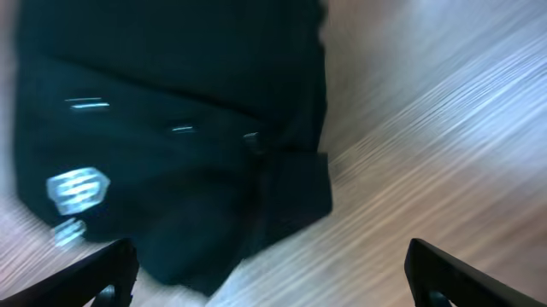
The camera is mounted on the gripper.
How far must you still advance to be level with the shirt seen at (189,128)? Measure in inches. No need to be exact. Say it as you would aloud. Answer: four inches
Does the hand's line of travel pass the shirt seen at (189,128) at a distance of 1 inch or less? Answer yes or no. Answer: no
